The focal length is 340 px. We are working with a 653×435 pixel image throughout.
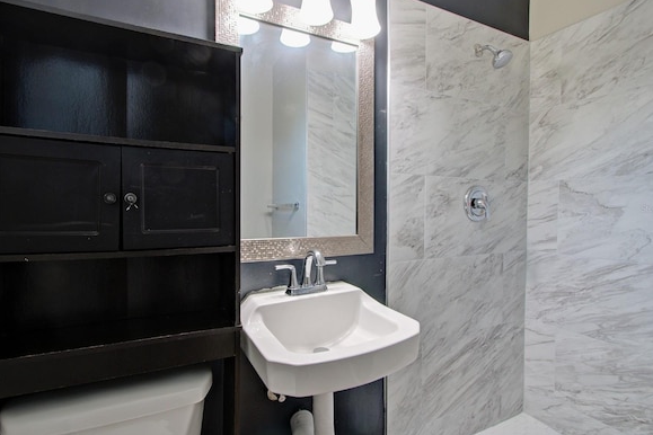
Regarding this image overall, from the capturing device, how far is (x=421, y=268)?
1.53 metres

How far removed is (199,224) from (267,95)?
1.93ft

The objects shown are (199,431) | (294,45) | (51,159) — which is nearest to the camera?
(51,159)

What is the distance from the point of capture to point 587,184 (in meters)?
1.64

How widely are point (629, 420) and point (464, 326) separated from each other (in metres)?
0.79

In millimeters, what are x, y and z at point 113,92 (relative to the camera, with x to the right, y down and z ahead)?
(-633, -370, 979)

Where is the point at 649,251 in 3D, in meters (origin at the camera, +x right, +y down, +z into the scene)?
(1.38, 0.15, 1.46)

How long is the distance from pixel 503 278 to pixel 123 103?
73.6 inches

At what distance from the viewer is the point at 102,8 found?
97cm

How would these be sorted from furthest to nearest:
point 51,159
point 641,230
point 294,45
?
point 641,230, point 294,45, point 51,159

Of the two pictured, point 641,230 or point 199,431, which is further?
point 641,230

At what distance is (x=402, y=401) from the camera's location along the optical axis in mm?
1508

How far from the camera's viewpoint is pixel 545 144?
1789 millimetres

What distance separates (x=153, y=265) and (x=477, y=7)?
1.88 meters

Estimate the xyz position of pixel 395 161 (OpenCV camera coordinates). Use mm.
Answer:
(293, -240, 1433)

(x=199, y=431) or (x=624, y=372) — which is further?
(x=624, y=372)

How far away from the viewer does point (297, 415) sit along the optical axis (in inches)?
49.6

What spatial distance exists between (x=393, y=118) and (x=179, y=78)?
2.74 feet

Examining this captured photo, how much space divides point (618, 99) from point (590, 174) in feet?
1.13

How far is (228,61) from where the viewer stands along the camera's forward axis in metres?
0.95

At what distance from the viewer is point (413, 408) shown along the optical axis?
5.06 ft

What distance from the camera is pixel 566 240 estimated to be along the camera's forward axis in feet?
5.67
